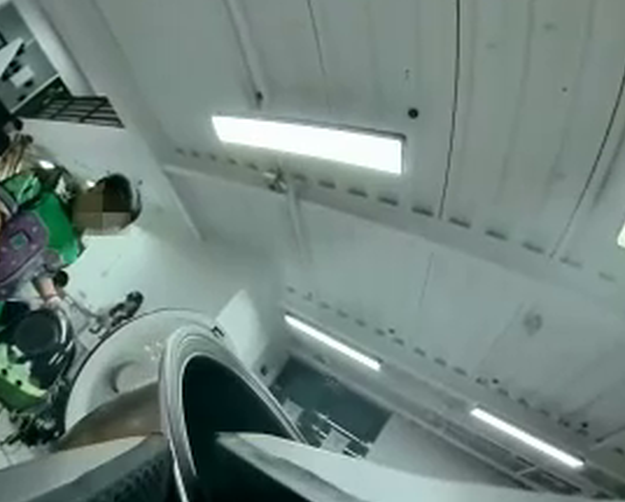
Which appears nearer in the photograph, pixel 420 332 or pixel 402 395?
pixel 420 332

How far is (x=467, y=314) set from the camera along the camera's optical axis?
9.756 ft

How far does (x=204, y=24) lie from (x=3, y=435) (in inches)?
121.42

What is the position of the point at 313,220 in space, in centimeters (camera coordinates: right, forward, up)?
(1.5, 315.9, 26.6)

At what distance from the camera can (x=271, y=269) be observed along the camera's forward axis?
4.15 meters

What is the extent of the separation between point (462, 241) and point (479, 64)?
3.492ft

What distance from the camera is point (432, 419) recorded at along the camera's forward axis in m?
4.57

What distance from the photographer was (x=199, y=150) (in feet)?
10.49

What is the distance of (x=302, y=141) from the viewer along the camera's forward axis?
1889mm

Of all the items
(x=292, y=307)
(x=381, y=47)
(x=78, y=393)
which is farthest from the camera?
(x=292, y=307)

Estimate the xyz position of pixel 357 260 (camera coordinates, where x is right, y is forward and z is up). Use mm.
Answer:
(406, 3254, -82)

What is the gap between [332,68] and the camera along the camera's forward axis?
6.383 ft

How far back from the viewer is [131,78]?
8.916 feet

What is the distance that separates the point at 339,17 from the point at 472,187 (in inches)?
46.35

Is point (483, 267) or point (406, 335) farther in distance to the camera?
point (406, 335)

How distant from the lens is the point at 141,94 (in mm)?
2862

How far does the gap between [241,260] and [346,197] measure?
1788 millimetres

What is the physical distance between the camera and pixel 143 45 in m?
2.41

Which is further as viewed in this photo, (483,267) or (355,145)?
(483,267)

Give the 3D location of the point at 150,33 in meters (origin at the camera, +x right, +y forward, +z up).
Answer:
(-1.133, 2.271, 1.711)

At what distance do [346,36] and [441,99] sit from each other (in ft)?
1.89

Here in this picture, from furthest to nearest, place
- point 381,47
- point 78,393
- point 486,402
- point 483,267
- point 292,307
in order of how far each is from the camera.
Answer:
point 292,307 → point 486,402 → point 483,267 → point 381,47 → point 78,393

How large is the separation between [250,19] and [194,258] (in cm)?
284.0
